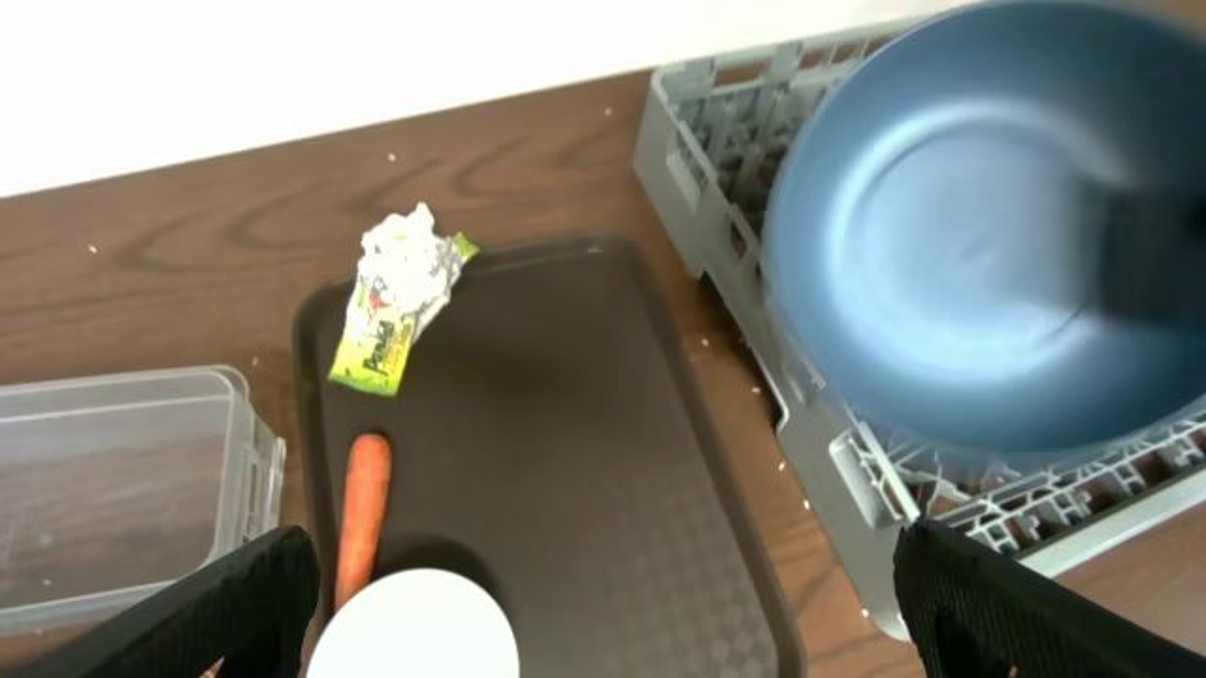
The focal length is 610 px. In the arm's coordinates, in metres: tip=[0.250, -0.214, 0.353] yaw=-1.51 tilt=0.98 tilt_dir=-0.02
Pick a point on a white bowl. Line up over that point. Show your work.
White bowl: pixel (424, 637)
Going straight down, the gripper lands at: (539, 658)
Offset right in the image ≈ -0.073 m
Offset up in the image ≈ 0.010 m
Image right, in the arm's axes = (cos(yaw), sin(yaw)) = (cos(-1.51), sin(-1.51)) = (0.061, -0.998)
Image up, in the arm's axes = (-sin(yaw), cos(yaw)) = (0.998, 0.061)
Move = offset right × image right + offset up × image up = -0.073 × (0.061, -0.998) + 0.010 × (0.998, 0.061) = (0.006, 0.073) m
Target = tip + move = (0.250, -0.214) + (0.006, 0.073) = (0.256, -0.141) m
Length of the move = √(0.006² + 0.073²) = 0.073 m
Lined up already (within 0.02 m)? 0.073 ≥ 0.02, so no
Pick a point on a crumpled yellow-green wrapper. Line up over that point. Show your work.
Crumpled yellow-green wrapper: pixel (402, 302)
Going straight down, the gripper lands at: (539, 658)
Offset right in the image ≈ -0.123 m
Offset up in the image ≈ 0.246 m
Image right, in the arm's axes = (cos(yaw), sin(yaw)) = (cos(-1.51), sin(-1.51)) = (0.061, -0.998)
Image up, in the arm's axes = (-sin(yaw), cos(yaw)) = (0.998, 0.061)
Move = offset right × image right + offset up × image up = -0.123 × (0.061, -0.998) + 0.246 × (0.998, 0.061) = (0.238, 0.138) m
Target = tip + move = (0.250, -0.214) + (0.238, 0.138) = (0.488, -0.076) m
Length of the move = √(0.238² + 0.138²) = 0.275 m
Lined up already (within 0.02 m)? 0.275 ≥ 0.02, so no
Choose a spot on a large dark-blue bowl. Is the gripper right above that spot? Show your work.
Large dark-blue bowl: pixel (980, 225)
Going straight down, the gripper lands at: (539, 658)
Offset right in the image ≈ 0.197 m
Offset up in the image ≈ 0.181 m
Image right, in the arm's axes = (cos(yaw), sin(yaw)) = (cos(-1.51), sin(-1.51)) = (0.061, -0.998)
Image up, in the arm's axes = (-sin(yaw), cos(yaw)) = (0.998, 0.061)
Move = offset right × image right + offset up × image up = 0.197 × (0.061, -0.998) + 0.181 × (0.998, 0.061) = (0.193, -0.186) m
Target = tip + move = (0.250, -0.214) + (0.193, -0.186) = (0.443, -0.400) m
Length of the move = √(0.193² + (-0.186)²) = 0.268 m
Lined up (within 0.02 m)? 0.268 ≥ 0.02, so no
